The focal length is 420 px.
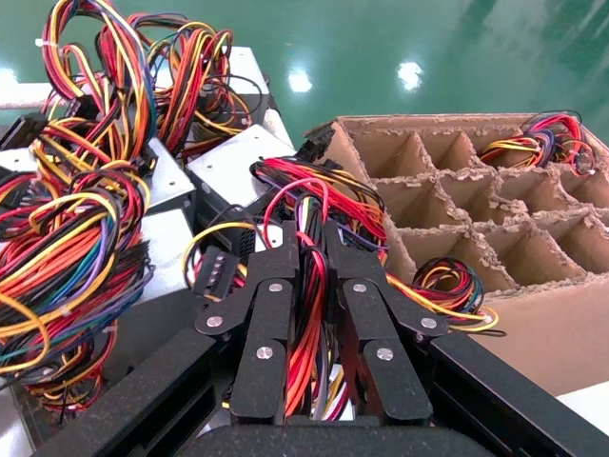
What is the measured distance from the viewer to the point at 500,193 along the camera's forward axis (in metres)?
0.55

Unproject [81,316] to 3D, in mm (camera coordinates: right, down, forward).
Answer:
(-133, 53, 240)

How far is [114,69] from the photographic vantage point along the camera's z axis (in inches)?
13.33

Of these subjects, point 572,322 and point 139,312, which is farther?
point 572,322

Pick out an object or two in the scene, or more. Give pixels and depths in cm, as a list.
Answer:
- grey sheet-metal power supply (240, 167): 42.9 cm

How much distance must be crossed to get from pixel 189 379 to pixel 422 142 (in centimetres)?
52.4

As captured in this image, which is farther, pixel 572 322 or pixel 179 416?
pixel 572 322

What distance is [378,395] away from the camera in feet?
0.27

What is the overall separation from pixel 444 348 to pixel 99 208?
198mm

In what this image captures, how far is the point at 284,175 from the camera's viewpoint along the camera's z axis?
0.40 meters

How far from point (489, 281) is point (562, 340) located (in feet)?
0.34

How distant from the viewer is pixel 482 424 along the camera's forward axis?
0.09 metres

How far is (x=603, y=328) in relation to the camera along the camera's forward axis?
1.485 feet

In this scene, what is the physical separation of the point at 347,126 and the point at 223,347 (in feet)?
1.44

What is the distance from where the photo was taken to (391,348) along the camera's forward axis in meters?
0.10

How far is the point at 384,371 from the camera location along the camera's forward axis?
0.09 meters

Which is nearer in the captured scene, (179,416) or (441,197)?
(179,416)

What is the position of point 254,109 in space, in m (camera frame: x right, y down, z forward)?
(-0.064, -0.150, 0.524)
